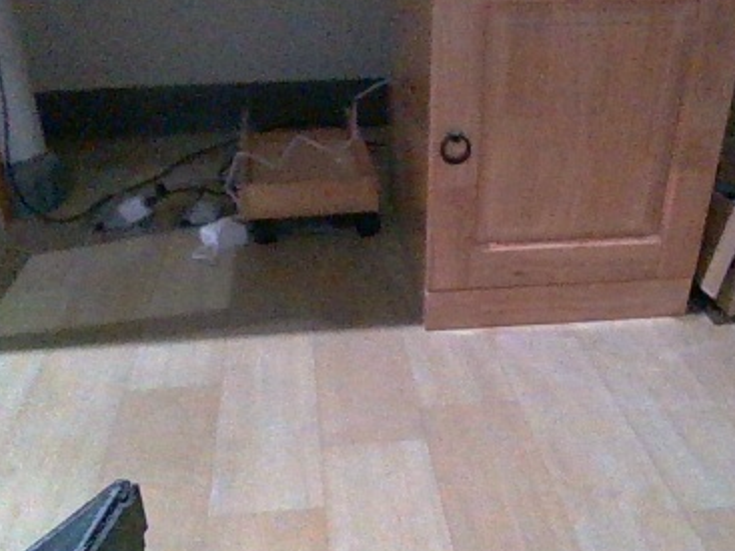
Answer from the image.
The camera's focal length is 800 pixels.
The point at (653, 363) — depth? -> 42.7 in or so.
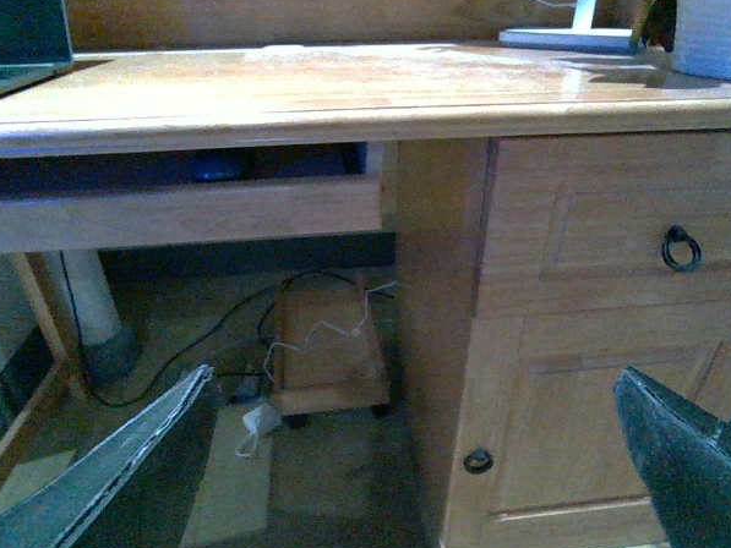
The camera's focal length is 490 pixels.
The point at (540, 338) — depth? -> 21.7 in or so.
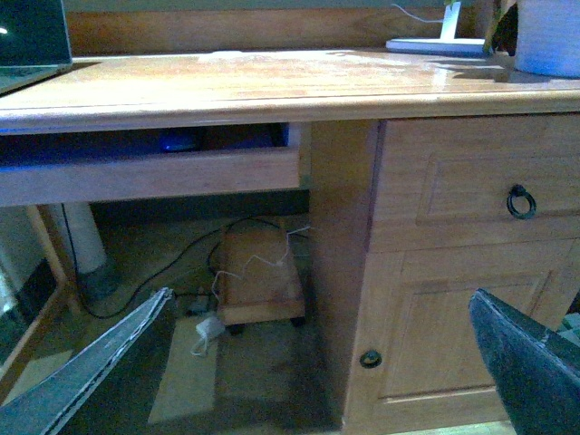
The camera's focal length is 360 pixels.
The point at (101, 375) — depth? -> 2.7 in or so.
